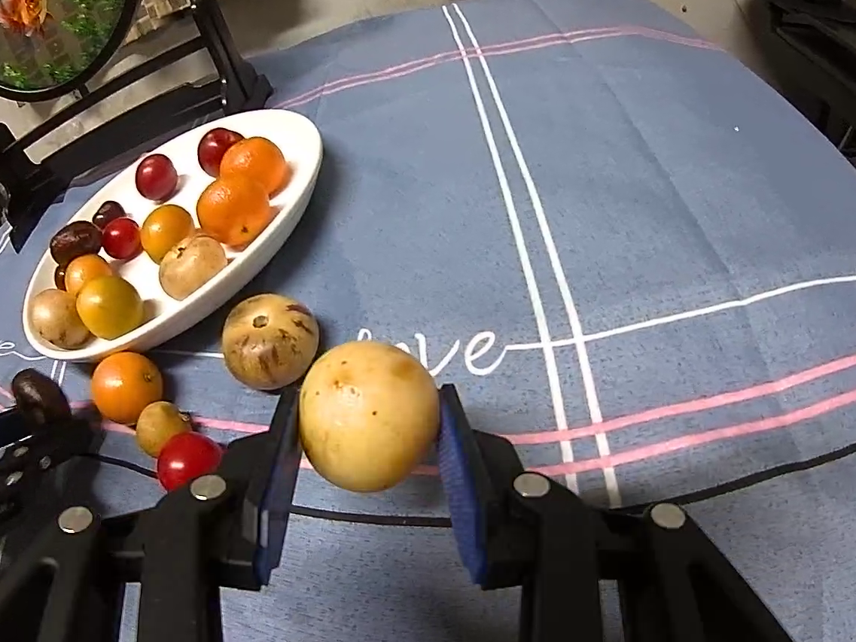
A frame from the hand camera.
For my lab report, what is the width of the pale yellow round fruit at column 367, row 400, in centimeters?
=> 3.4 centimeters
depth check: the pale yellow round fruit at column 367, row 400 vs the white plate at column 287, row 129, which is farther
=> the white plate
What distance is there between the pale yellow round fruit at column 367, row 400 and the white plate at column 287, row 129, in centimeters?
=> 27.3 centimeters
